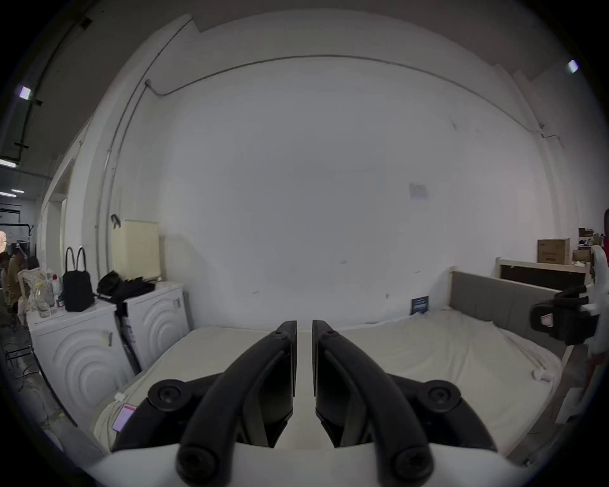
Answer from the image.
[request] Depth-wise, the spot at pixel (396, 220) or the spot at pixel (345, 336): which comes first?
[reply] the spot at pixel (345, 336)
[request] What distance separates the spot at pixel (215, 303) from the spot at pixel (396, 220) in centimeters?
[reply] ~158 centimetres
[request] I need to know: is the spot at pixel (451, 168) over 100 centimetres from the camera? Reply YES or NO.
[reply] YES
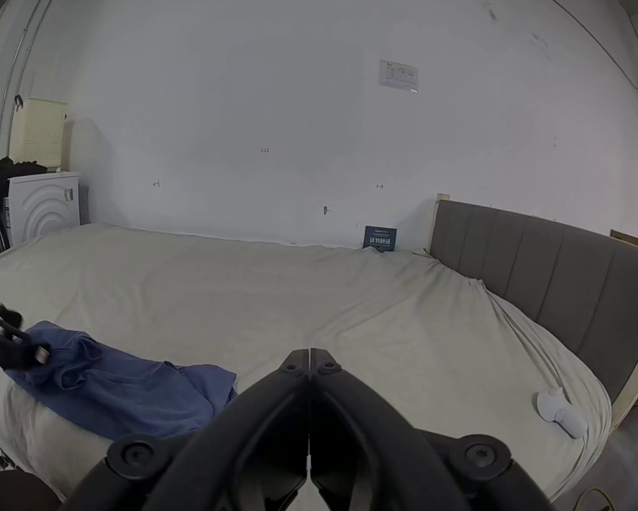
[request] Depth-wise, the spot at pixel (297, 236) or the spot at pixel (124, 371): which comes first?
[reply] the spot at pixel (124, 371)
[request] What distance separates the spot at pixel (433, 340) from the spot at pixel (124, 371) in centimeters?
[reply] ~61 centimetres
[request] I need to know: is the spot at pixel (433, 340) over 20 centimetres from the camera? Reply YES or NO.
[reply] YES
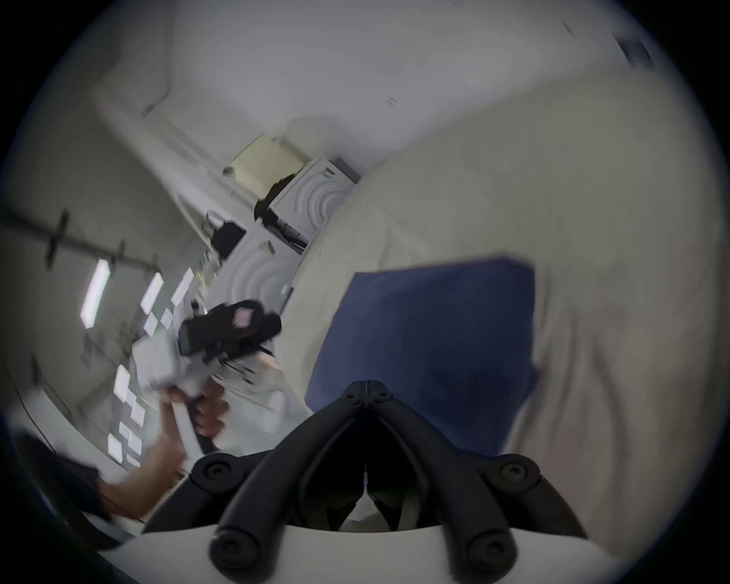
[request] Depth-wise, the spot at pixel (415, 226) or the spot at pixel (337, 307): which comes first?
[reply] the spot at pixel (415, 226)
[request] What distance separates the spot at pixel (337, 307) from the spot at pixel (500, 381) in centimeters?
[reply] ~31 centimetres
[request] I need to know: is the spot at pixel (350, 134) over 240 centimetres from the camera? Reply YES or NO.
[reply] NO
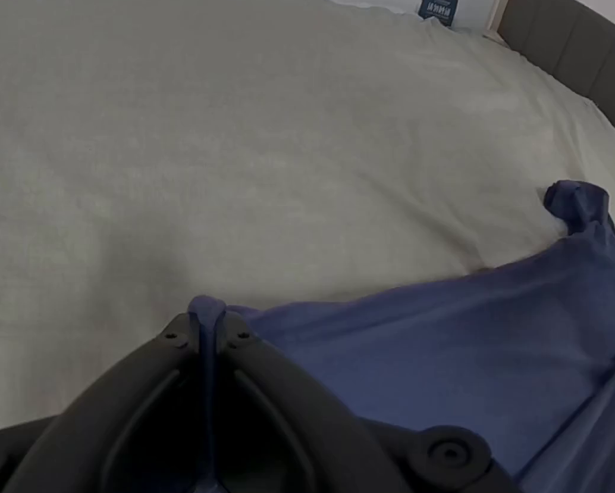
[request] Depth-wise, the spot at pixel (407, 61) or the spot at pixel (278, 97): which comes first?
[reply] the spot at pixel (278, 97)
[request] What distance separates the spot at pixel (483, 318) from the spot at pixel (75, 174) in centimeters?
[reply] ~31 centimetres
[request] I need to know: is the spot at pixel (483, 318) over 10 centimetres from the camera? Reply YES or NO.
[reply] YES
